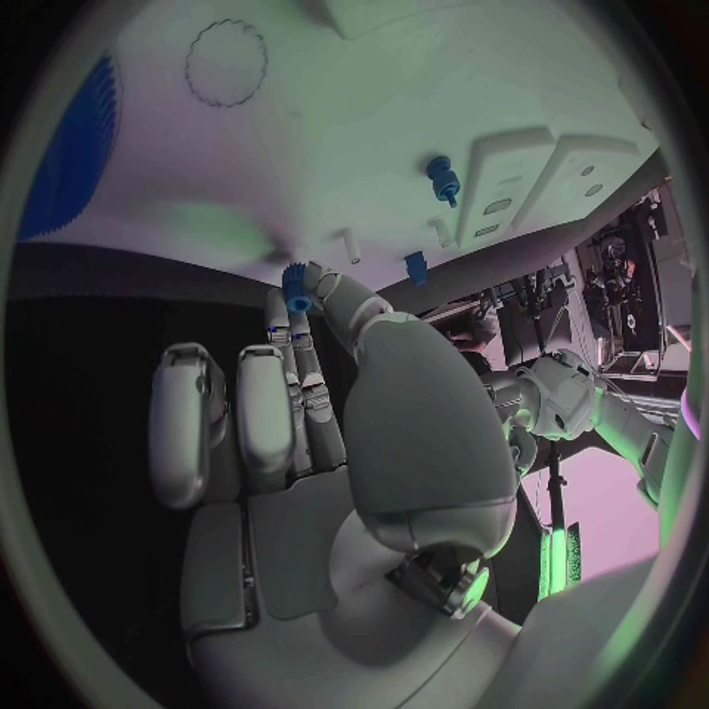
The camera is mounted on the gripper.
Give the depth of point (492, 217) relative to the camera. (Unit: cm) Format: JSON
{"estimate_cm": 12.3}
Give the depth of point (287, 216) relative to the camera. (Unit: cm) Format: JSON
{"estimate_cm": 9.2}
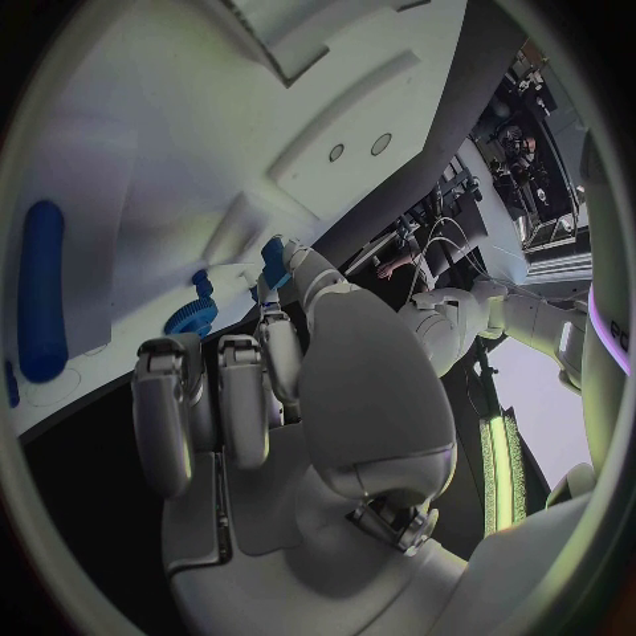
Give the depth of point (179, 247) relative to the camera. (Unit: cm) Format: JSON
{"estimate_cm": 8.8}
Give the depth of point (236, 227) relative to the camera. (Unit: cm) Format: JSON
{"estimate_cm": 10.4}
